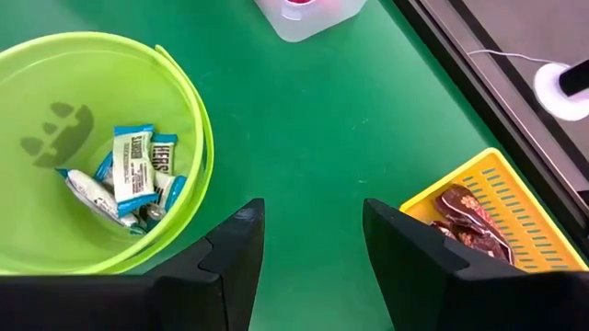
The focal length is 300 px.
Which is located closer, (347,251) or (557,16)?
(347,251)

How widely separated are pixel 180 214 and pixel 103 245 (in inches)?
3.90

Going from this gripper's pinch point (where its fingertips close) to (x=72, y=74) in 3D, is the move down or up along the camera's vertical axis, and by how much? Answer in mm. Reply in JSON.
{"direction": "up", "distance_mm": 81}

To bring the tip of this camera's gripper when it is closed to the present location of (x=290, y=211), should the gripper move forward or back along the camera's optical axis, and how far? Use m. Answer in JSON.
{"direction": "forward", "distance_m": 0.177}

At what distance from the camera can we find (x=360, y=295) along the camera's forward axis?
272 mm

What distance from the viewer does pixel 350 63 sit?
33.6 cm

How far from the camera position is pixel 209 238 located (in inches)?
2.89

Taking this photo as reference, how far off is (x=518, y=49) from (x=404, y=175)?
1.59 metres

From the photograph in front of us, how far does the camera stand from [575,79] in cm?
131.8

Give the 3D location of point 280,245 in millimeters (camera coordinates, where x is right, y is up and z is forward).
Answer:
(-12, -74, 277)

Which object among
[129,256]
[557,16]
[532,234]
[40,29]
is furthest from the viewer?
[557,16]

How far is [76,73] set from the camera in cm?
20.7

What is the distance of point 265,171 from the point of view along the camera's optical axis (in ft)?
0.96

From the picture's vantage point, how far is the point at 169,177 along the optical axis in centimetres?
24.8

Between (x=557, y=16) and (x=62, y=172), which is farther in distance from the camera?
(x=557, y=16)

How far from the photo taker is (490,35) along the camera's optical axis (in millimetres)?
1429

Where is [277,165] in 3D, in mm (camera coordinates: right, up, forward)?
(-15, -2, 296)

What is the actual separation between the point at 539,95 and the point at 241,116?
159.9cm

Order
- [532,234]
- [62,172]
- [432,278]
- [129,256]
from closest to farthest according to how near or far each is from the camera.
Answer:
1. [432,278]
2. [129,256]
3. [62,172]
4. [532,234]

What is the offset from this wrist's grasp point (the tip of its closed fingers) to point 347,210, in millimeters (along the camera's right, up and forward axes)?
(43, -26, 183)

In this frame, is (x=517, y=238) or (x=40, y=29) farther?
(x=40, y=29)

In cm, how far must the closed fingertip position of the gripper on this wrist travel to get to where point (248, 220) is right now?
3.4

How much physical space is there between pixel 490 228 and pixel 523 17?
1.75 metres

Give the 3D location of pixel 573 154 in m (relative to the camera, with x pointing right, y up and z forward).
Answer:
(1.254, 0.046, 1.323)

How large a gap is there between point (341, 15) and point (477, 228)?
25.8cm

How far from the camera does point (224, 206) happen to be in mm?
280

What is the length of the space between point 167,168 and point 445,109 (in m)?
0.30
